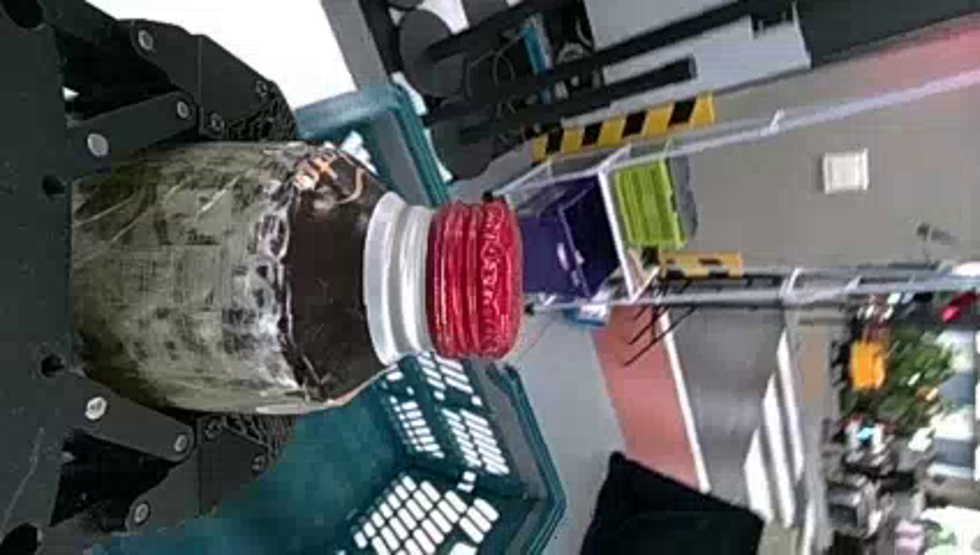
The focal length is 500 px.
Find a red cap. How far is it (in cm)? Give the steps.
Location: (474, 280)
Opposite edges: (474, 204), (474, 357)
Apparent size = 357 - 204 = 153 px
Real size ≈ 4.1 cm
Distance = focal length × real size / apparent size = 500 × 4.1 / 153 = 13.4 cm
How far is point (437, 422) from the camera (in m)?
0.560
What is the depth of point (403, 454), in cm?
65.4
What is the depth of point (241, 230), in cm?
11.7
